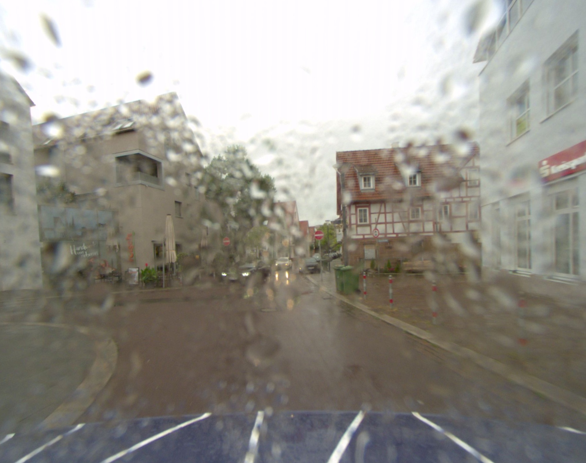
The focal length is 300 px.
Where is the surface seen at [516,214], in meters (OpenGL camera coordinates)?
(7.77, 0.52, -11.66)

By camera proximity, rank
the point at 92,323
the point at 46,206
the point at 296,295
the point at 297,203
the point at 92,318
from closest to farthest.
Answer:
the point at 92,323 → the point at 92,318 → the point at 296,295 → the point at 46,206 → the point at 297,203

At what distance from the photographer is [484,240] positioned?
1399cm

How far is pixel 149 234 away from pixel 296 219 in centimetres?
5441

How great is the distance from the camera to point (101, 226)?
2044 cm

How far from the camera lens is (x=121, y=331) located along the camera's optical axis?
6.39 meters

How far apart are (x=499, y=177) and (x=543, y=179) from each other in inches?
125

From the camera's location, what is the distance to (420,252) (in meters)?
26.8

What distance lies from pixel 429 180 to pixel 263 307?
20.3m

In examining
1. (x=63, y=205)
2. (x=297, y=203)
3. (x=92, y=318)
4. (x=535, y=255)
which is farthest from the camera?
(x=297, y=203)

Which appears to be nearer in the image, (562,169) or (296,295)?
(562,169)

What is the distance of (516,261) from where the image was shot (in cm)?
1160

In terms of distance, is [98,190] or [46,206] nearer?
[46,206]

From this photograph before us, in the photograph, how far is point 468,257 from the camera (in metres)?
22.7

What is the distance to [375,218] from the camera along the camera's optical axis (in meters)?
24.2

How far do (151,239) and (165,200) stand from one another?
12.3 feet

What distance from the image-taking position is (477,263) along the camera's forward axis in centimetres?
2268

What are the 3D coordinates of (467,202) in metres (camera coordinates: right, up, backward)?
(13.35, 2.15, -25.34)

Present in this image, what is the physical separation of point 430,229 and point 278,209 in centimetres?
4077

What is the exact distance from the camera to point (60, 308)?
9911 mm

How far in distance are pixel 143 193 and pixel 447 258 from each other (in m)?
22.5

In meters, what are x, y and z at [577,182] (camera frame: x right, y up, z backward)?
(7.03, 1.15, -8.51)

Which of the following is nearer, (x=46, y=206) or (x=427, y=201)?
(x=46, y=206)
